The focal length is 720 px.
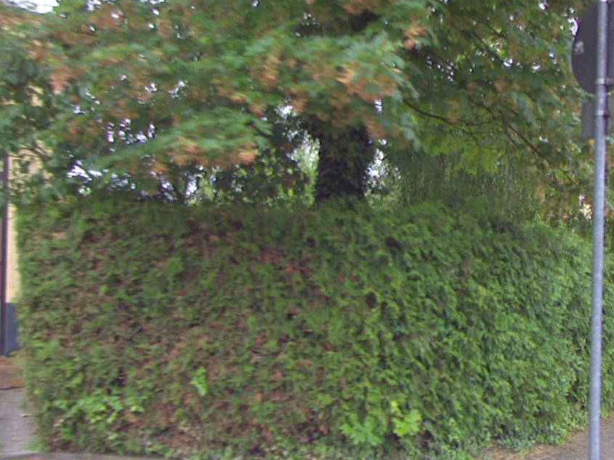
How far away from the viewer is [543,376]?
20.8 ft

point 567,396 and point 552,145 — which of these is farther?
point 567,396

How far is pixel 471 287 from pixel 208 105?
8.68 ft

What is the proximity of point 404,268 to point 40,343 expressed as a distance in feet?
9.09

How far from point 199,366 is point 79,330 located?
38.7 inches

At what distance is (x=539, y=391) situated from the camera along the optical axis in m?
6.34

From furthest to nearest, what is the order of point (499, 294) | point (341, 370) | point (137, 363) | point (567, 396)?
point (567, 396), point (499, 294), point (137, 363), point (341, 370)

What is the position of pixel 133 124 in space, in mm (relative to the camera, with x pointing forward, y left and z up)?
(4684, 1093, 637)

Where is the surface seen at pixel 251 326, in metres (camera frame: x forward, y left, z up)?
(5.05, 0.38, -0.66)

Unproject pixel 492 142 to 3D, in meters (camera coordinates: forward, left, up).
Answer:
(8.63, -2.21, 0.99)

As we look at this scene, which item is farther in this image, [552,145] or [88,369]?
[552,145]

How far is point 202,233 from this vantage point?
5.18m

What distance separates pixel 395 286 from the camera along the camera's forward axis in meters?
5.05

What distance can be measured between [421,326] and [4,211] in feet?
11.6

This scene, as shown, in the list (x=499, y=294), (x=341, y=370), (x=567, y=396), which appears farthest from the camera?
(x=567, y=396)

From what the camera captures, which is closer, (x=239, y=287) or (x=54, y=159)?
(x=239, y=287)

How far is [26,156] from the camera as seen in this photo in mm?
6155

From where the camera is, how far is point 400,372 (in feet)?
16.7

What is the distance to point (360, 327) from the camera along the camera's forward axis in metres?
4.97

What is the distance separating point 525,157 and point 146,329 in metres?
3.81

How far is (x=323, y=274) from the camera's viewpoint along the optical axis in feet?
16.2

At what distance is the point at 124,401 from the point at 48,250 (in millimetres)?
1214

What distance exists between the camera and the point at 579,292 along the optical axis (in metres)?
7.15
